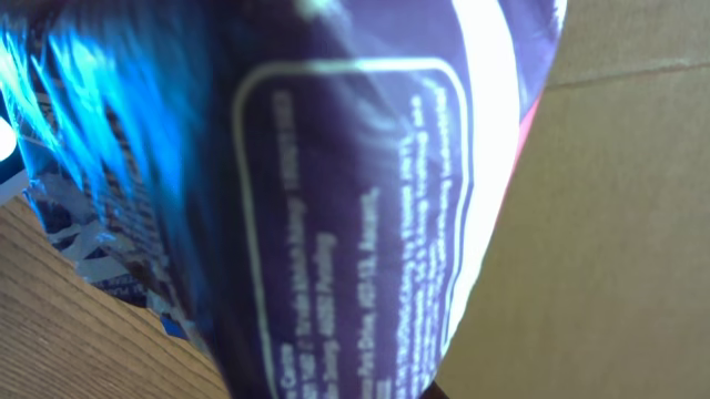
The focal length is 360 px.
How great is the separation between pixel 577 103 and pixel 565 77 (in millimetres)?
18

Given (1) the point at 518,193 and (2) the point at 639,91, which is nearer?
(2) the point at 639,91

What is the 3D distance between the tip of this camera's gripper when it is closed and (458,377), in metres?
0.40

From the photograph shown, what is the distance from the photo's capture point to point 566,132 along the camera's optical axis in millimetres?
211

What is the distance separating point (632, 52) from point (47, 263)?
14.06 inches

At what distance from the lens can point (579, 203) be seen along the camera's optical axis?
0.789 ft

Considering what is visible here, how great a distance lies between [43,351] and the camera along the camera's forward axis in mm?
218

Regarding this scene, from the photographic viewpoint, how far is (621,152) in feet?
0.70

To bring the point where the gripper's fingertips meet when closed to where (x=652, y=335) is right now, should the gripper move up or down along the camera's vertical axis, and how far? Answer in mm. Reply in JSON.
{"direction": "down", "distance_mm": 84}

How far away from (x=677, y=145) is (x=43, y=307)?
392mm

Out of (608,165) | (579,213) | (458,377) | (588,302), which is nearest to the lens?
(608,165)

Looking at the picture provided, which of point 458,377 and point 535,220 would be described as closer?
point 535,220

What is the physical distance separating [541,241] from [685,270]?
0.345 ft

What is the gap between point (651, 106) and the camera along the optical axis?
195 mm

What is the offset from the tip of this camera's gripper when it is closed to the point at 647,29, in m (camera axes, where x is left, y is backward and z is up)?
(-0.143, -0.077, 0.116)

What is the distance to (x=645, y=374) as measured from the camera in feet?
1.13

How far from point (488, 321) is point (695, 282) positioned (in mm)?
158

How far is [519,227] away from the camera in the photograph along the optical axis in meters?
0.26

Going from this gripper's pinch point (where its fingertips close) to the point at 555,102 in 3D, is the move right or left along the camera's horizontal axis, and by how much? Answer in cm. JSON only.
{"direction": "right", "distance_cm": 11.4}

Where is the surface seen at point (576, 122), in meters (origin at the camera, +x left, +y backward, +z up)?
(-0.129, -0.206, 0.044)

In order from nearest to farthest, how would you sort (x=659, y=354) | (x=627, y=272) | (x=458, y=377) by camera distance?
(x=627, y=272) < (x=659, y=354) < (x=458, y=377)

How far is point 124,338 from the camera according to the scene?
0.890 ft

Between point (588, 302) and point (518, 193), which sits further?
point (588, 302)

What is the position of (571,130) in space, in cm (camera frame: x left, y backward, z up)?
(-12.9, -20.9, 4.0)

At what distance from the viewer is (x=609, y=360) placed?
341 millimetres

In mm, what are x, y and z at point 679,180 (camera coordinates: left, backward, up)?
(-201, -218, 11)

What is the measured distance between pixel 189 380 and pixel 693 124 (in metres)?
0.42
